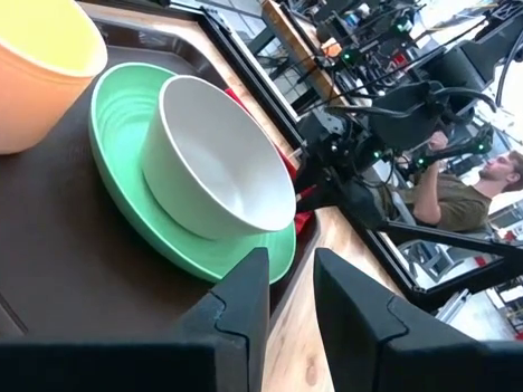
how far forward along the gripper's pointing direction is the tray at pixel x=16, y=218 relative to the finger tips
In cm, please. 11.6
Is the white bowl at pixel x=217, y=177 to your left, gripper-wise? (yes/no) Yes
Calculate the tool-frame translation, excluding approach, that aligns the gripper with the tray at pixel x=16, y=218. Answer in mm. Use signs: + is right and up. -169, -31
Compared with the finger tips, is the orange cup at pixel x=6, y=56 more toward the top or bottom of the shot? Top
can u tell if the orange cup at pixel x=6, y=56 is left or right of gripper left
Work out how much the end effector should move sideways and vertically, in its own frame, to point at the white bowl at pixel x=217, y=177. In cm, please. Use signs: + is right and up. -6.3, -5.6
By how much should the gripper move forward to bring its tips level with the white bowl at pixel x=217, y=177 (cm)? 30.1
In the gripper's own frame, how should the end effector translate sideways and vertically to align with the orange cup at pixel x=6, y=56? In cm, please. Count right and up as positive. -13.4, 6.4
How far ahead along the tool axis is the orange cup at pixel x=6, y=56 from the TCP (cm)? 9.0
